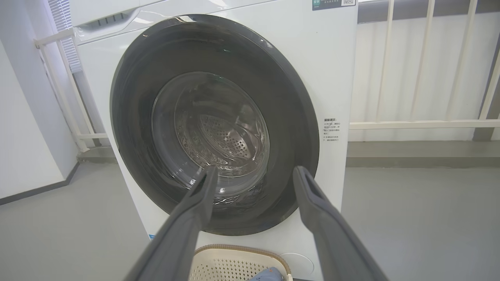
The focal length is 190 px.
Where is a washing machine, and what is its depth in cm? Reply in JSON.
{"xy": [219, 74], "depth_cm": 34.6}
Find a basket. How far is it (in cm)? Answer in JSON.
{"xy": [224, 262], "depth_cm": 52.5}
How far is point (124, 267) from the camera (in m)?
0.624
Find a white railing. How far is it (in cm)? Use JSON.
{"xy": [68, 113], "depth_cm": 144.6}
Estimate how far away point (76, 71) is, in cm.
134.0
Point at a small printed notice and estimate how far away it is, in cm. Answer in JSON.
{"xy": [330, 124], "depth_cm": 35.0}
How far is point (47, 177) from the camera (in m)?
1.165
